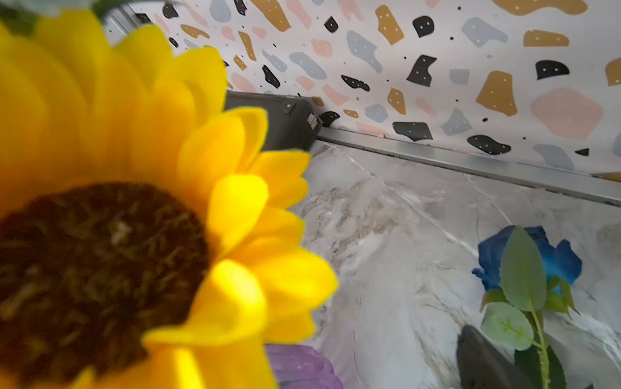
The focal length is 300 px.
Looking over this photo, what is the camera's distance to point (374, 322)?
0.30 metres

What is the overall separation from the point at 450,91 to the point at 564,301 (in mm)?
216

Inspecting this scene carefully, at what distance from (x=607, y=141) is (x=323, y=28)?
32.3 cm

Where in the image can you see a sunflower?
[97, 259]

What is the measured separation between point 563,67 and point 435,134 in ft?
0.53

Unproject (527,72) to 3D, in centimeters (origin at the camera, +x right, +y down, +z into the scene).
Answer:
(20.5, -10.7, 25.2)

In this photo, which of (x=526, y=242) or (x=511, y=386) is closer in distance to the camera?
(x=511, y=386)

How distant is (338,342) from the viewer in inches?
12.06

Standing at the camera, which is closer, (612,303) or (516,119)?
(612,303)

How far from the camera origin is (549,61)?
23.3cm

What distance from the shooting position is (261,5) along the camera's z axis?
38.2cm

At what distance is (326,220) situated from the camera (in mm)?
392

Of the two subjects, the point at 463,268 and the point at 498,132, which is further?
the point at 498,132

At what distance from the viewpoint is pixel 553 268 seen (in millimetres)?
208

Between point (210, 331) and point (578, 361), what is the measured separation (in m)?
0.28

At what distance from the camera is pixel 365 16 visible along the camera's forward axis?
1.007ft

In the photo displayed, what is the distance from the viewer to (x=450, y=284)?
0.28 meters

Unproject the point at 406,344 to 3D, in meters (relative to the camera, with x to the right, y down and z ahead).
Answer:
(0.091, 0.130, 0.278)
